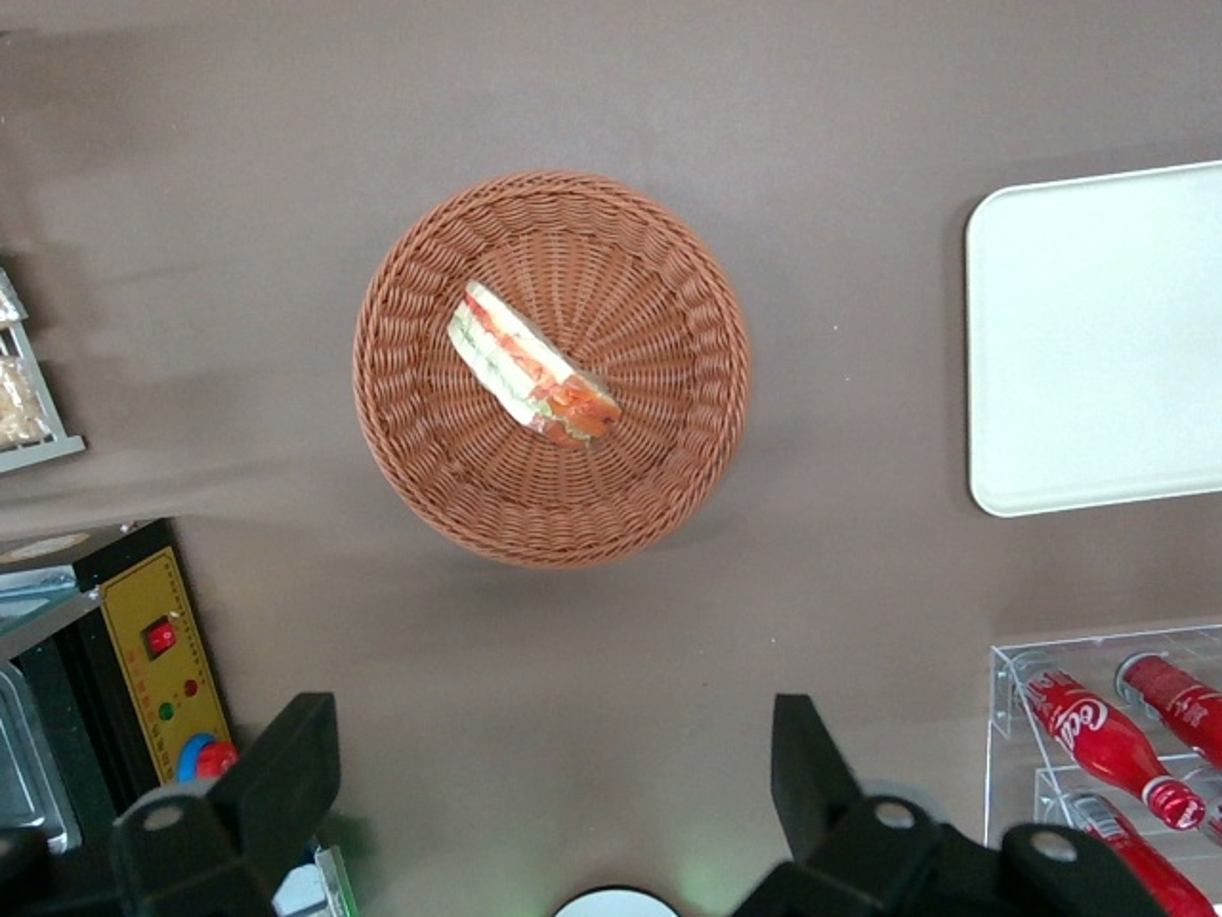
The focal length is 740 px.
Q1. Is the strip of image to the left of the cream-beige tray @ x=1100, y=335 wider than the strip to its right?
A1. Yes

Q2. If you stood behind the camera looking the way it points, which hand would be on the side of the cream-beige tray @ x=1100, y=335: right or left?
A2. Right

